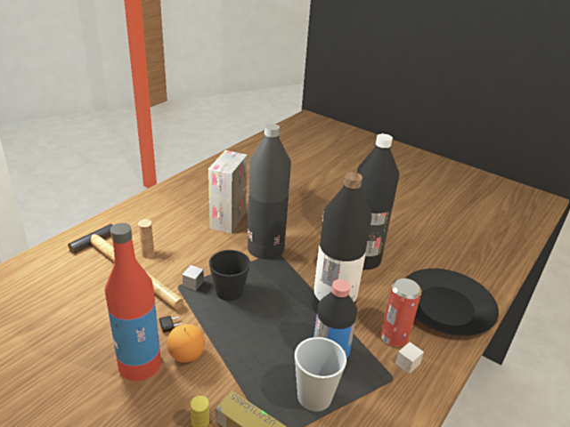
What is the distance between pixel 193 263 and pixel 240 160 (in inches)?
10.45

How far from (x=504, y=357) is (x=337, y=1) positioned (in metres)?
1.34

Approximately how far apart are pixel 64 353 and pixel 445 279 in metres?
0.80

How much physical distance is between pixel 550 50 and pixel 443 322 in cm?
80.3

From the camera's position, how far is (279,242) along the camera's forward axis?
1.20 metres

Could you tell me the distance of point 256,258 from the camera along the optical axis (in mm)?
1215

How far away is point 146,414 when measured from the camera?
2.829 feet

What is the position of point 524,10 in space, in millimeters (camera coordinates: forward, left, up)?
(1383, -618, 527)

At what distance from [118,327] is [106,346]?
15.6 centimetres

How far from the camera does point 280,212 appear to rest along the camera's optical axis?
3.766 ft

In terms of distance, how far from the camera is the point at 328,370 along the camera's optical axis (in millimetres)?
908

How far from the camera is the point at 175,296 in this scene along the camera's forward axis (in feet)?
3.47

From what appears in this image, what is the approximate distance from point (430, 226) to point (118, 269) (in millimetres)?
845

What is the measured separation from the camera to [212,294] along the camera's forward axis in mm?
1106

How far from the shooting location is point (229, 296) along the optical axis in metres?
1.08

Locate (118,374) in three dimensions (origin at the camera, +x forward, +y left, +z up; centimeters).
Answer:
(92.5, 29.3, -28.4)

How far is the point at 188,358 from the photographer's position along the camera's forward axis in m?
0.93

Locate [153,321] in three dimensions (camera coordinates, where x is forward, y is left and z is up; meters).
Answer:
(0.872, 0.218, -0.180)
